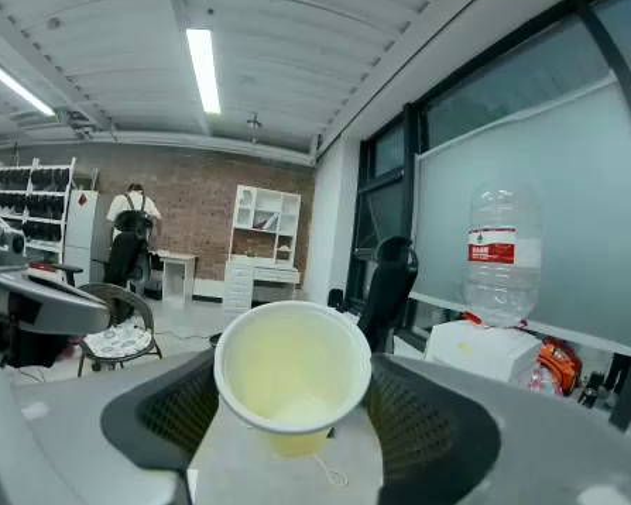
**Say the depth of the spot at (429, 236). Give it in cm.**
160 cm

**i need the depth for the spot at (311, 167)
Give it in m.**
3.41 m

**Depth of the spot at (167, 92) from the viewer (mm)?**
1848 mm

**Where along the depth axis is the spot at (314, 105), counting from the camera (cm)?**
229 cm

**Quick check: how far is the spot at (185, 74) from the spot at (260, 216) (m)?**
2.05 m

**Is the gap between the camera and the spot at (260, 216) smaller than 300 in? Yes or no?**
yes

